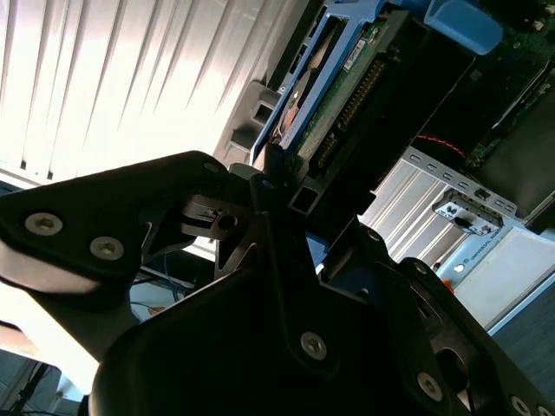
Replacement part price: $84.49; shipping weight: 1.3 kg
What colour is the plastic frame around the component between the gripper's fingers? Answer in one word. Blue
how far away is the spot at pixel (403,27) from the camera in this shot Approx. 9.8 cm
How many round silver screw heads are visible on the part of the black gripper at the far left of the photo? Two
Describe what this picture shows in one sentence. A black robotic gripper is holding a computer drive in a blue plastic caddy, with an open computer case and ridged metallic surfaces around it.
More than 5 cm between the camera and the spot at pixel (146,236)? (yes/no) Yes
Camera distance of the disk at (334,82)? Approx. 13.6 cm
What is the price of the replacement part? $84.49
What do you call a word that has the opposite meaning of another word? An antonym
